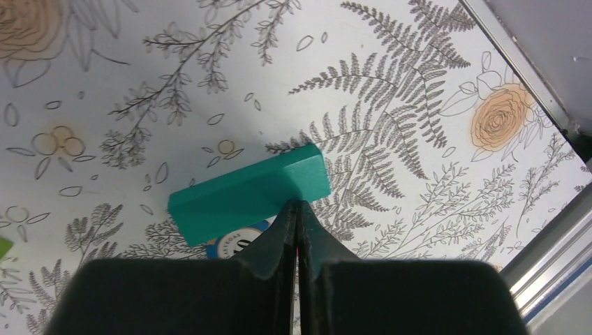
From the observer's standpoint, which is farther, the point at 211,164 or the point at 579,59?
the point at 579,59

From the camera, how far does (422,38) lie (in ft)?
0.475

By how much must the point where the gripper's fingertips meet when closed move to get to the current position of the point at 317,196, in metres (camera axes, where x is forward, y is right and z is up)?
(0.005, 0.010, 0.005)

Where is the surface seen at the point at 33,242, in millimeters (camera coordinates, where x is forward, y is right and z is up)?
(138, -123, -33)

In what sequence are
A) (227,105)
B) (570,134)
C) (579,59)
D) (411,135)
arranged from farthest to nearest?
1. (570,134)
2. (579,59)
3. (411,135)
4. (227,105)

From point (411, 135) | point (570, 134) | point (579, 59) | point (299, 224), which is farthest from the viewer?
point (570, 134)

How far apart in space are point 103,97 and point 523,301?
367mm

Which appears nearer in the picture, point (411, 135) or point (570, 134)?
point (411, 135)

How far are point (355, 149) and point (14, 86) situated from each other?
0.482ft

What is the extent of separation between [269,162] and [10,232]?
11.9cm

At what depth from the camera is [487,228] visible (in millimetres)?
222

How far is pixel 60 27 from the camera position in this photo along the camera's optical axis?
107 millimetres

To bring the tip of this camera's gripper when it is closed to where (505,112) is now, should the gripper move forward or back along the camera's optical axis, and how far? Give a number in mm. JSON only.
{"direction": "forward", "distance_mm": 30}

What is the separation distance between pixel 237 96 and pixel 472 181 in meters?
0.159

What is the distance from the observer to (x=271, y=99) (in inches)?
5.45

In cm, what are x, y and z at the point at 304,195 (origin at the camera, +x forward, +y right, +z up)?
(15.2, 0.3, -1.2)

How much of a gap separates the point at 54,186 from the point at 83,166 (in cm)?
1.6

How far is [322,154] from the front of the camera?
0.145 meters

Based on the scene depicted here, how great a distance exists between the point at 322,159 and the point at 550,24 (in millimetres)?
175

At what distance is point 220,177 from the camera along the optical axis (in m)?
0.146

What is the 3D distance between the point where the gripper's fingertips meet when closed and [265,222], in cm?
2.5

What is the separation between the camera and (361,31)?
136mm

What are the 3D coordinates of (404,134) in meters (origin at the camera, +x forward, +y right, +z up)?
(0.166, 0.058, 0.020)

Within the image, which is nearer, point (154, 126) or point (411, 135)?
point (154, 126)

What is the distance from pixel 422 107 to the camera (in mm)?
162

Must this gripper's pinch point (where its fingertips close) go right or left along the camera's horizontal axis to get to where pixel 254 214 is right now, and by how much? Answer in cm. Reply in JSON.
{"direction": "left", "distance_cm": 2.1}

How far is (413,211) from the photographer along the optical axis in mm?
194
